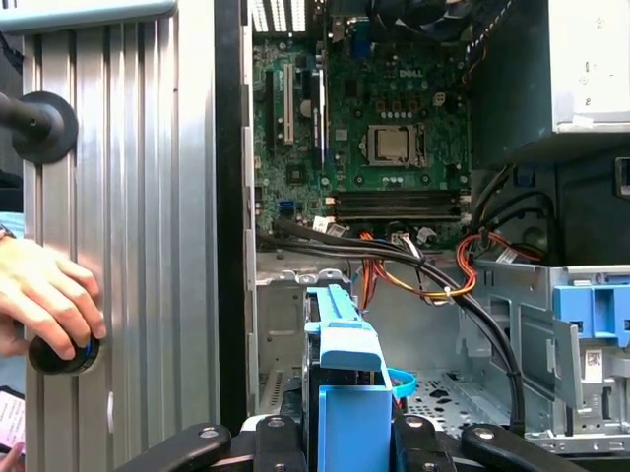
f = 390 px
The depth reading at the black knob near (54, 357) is 40 centimetres.
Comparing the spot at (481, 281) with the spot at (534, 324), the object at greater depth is the spot at (481, 281).
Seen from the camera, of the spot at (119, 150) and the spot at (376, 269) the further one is the spot at (119, 150).
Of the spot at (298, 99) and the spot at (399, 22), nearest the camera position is the spot at (399, 22).
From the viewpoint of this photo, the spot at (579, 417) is 30 centimetres away.
